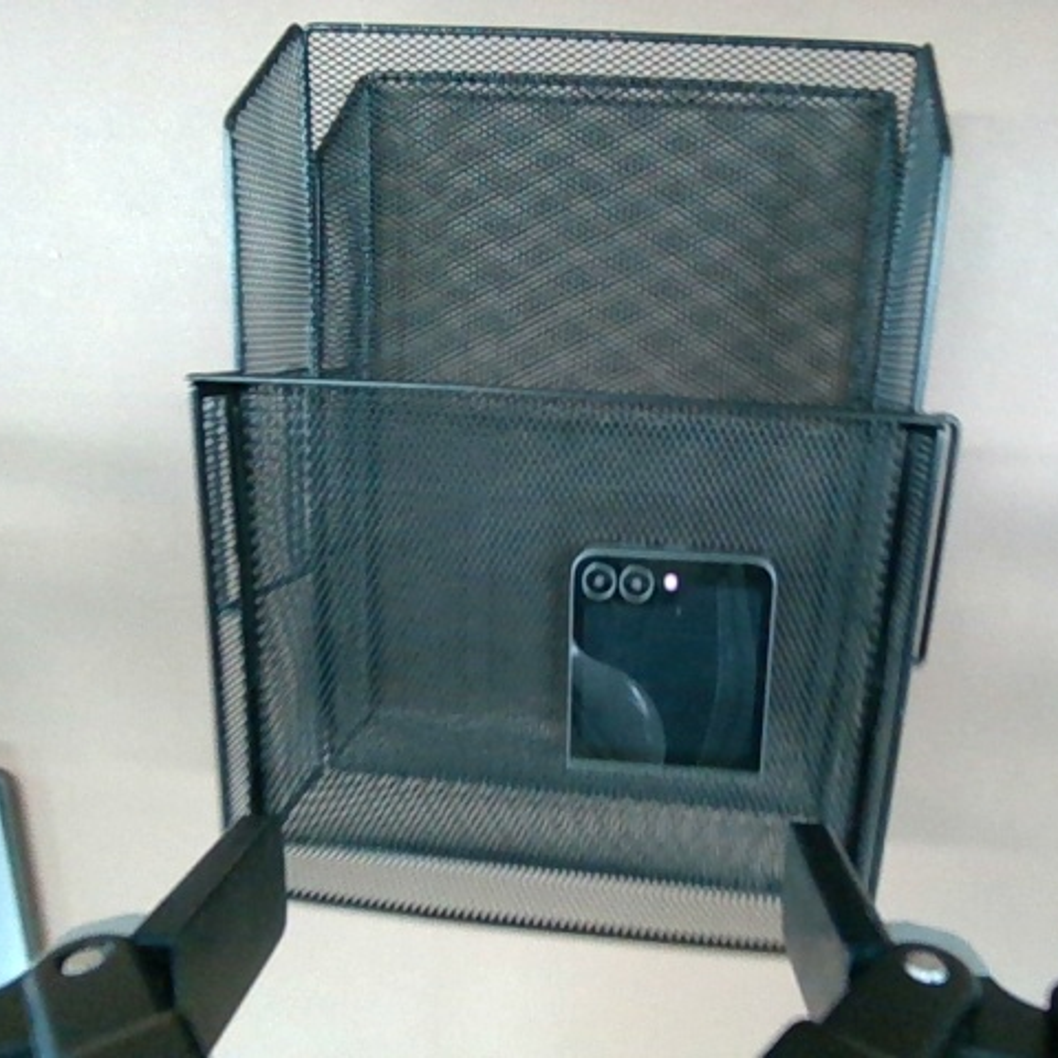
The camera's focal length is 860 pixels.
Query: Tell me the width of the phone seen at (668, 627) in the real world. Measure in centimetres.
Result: 7.0
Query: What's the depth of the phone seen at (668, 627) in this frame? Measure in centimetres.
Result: 30.0
